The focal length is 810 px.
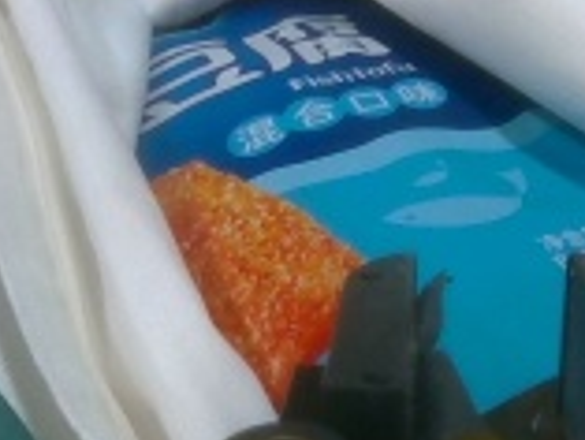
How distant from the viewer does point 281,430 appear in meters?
0.072

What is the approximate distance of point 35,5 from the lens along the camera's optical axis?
0.677 feet

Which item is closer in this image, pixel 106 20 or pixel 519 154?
pixel 519 154

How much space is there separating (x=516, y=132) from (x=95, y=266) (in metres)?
0.110

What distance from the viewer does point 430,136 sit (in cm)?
20.1

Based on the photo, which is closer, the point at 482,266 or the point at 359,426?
the point at 359,426

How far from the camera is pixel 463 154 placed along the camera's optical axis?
0.195 meters

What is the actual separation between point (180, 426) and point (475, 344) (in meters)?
0.056

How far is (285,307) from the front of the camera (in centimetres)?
16.0

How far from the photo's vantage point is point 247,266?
17.2 centimetres

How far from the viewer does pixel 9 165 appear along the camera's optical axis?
6.97 inches

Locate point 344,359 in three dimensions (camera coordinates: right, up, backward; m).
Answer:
(0.005, -0.014, -0.078)

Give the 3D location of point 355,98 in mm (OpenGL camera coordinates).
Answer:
(17, 31, -214)

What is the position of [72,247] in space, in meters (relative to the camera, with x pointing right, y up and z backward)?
(-0.041, -0.006, -0.163)

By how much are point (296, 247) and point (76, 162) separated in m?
0.049

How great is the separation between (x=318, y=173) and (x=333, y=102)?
32mm

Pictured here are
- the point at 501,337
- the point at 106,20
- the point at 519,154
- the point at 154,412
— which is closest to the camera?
the point at 154,412

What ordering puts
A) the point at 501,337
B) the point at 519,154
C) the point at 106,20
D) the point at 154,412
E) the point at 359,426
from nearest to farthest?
the point at 359,426, the point at 154,412, the point at 501,337, the point at 519,154, the point at 106,20

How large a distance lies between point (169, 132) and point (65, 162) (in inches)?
1.71

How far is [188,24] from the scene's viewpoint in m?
0.265

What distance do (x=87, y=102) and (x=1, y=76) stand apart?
22mm

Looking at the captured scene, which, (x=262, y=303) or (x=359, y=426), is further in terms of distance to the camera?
(x=262, y=303)

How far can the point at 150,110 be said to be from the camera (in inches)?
9.02
